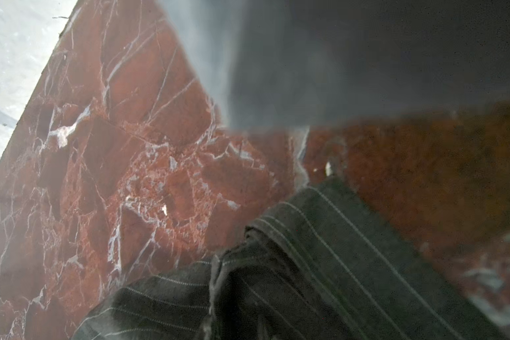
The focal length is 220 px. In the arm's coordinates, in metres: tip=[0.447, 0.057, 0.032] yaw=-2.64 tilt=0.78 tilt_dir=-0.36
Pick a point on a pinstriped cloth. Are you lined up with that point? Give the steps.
Pinstriped cloth: pixel (247, 333)
Spot straight below the gripper: (231, 325)
Gap right in the image ≈ 0.008 m
Gap up in the image ≈ -0.001 m
Image right, in the arm's axes = (cos(yaw), sin(yaw)) = (cos(-2.64), sin(-2.64)) = (-0.877, -0.481)
Image up, in the arm's axes = (-sin(yaw), cos(yaw)) = (0.481, -0.877)
Move = gap right × image right + gap up × image up = 0.008 × (-0.877, -0.481) + (-0.001) × (0.481, -0.877) = (-0.007, -0.003) m
Target = tip + move = (0.447, 0.057) + (-0.007, -0.003) = (0.440, 0.054) m
Length of the move = √((-0.007)² + (-0.003)²) = 0.008 m
Lined up (within 0.02 m)? 0.008 < 0.02, so yes
